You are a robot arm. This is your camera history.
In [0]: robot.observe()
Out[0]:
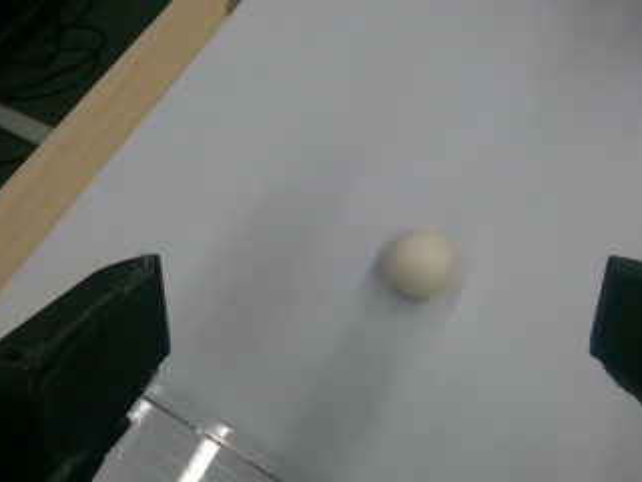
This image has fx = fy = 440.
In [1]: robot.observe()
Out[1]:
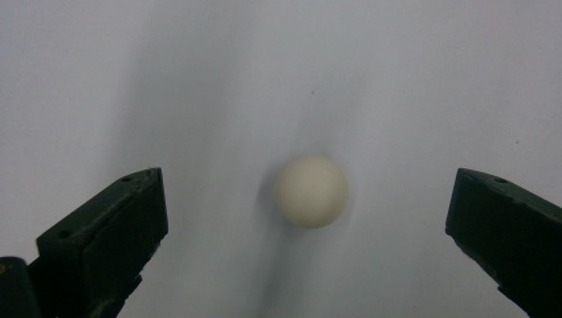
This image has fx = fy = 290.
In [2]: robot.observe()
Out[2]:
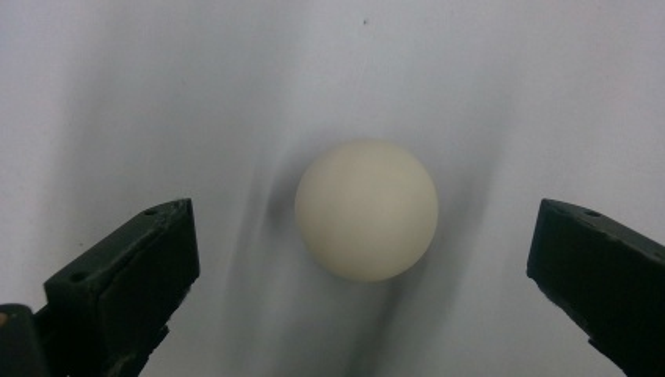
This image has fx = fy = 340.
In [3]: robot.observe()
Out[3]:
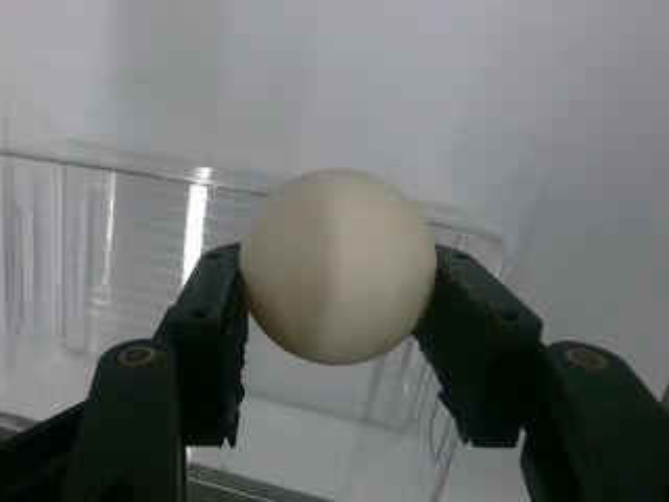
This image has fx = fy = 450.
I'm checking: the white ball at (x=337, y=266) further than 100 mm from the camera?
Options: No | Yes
No
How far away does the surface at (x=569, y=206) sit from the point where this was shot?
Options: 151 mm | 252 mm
252 mm
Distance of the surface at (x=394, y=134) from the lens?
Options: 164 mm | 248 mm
248 mm
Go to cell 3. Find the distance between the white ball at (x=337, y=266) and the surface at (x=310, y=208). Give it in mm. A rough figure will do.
12 mm
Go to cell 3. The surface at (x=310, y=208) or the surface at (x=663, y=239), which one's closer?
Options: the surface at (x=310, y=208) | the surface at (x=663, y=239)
the surface at (x=310, y=208)
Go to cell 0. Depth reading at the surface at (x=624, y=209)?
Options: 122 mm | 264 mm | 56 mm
264 mm
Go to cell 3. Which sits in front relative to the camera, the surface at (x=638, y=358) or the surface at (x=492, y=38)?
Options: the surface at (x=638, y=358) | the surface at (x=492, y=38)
the surface at (x=492, y=38)
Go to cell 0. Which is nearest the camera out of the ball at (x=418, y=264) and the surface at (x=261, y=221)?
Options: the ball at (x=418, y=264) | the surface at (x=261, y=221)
the ball at (x=418, y=264)
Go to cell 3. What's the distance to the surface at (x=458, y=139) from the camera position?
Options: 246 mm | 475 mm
246 mm
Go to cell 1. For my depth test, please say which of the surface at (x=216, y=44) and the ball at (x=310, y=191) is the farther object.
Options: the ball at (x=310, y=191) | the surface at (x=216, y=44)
the surface at (x=216, y=44)
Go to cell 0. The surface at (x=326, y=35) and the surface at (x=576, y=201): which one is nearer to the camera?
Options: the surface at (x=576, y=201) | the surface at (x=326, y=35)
the surface at (x=576, y=201)
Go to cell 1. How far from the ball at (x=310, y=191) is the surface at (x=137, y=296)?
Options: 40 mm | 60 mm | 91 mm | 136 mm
136 mm
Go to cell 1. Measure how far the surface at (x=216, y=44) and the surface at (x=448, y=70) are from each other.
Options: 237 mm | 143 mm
143 mm
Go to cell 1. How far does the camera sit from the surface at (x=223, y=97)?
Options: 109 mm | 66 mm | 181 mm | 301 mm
181 mm
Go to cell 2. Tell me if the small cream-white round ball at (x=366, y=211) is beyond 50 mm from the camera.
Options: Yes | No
Yes
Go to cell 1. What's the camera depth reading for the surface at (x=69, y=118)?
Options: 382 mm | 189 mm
189 mm
